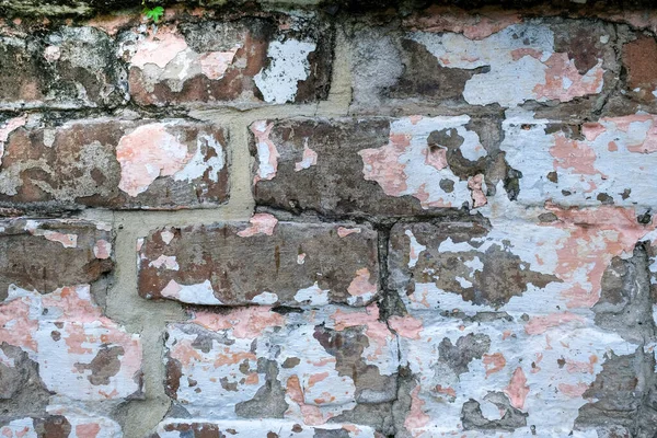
Prompt: Estimate the distance that separates the brick at [481, 62] and the spot at [472, 296]. Give it in m. Leave out the unit.
Response: 0.212

Prompt: what is distance of the spot at [601, 260] to the camera
Give it in m. Leave out the unit.
Response: 0.792

Prompt: Depth reading at the brick at [481, 62] (m)? Leave out the unit.
Response: 0.794

Prompt: Let me know the depth of the spot at [251, 264]. Give it in m. Leave out the unit.
Response: 0.807

Prompt: Camera-to-spot at [568, 343] range (m)? Leave out the unit.
Response: 0.799

